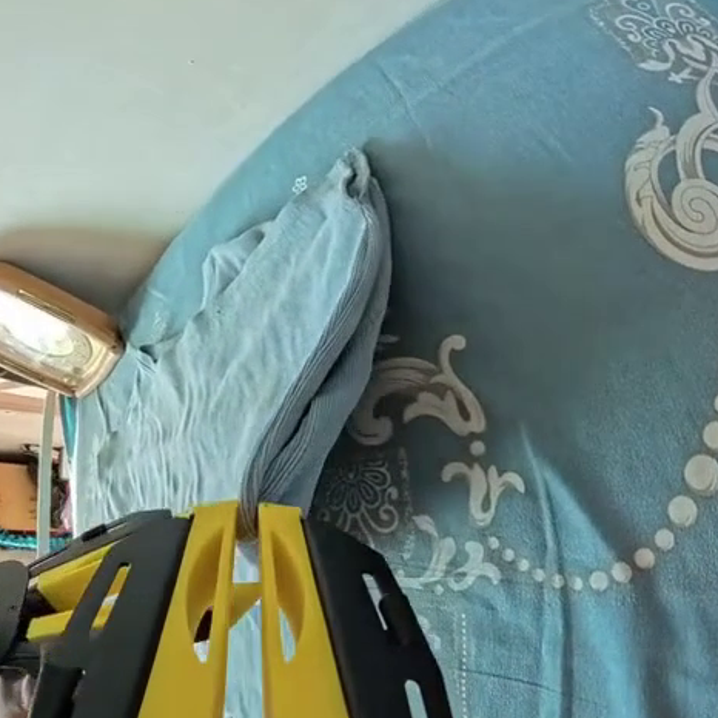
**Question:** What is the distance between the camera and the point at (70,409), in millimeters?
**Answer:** Roughly 1419 mm.

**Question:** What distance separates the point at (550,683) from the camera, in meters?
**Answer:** It's 0.271 m away.

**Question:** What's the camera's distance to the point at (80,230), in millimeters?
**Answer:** About 945 mm.

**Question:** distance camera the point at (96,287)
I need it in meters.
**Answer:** The point at (96,287) sits about 1.162 m away.

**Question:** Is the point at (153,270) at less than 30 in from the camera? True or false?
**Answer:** false

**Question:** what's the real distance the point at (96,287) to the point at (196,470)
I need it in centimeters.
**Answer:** It comes to 82.8 cm.

